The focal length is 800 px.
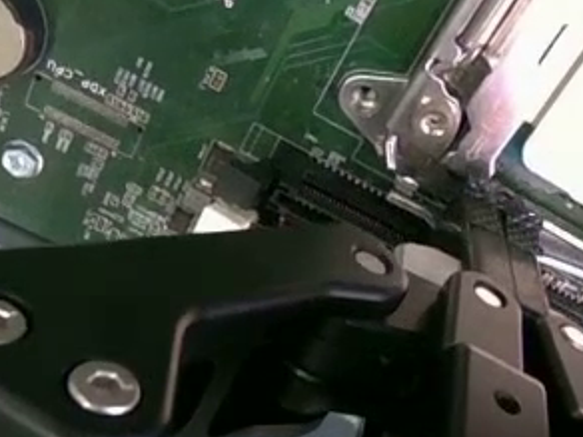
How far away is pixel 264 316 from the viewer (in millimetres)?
95

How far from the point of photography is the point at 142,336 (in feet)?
0.27

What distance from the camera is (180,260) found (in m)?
0.10

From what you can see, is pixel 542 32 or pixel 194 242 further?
pixel 542 32

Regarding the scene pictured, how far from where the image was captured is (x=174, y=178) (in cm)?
16.5

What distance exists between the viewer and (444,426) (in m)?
0.08

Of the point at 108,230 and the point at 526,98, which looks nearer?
the point at 526,98

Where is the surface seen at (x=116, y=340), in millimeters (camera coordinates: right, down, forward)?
(-17, 12, 80)

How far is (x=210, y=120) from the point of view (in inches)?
6.20

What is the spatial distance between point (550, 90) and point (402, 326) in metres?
0.06

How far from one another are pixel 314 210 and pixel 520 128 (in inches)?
1.65

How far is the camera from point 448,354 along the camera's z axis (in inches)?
3.77

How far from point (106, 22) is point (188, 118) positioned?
0.85 inches

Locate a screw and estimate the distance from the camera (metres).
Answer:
(430, 120), 0.143 metres

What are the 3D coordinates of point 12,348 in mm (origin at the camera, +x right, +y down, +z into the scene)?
(-25, 12, 75)

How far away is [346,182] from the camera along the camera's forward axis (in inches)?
6.19

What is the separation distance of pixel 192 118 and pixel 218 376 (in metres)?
0.07
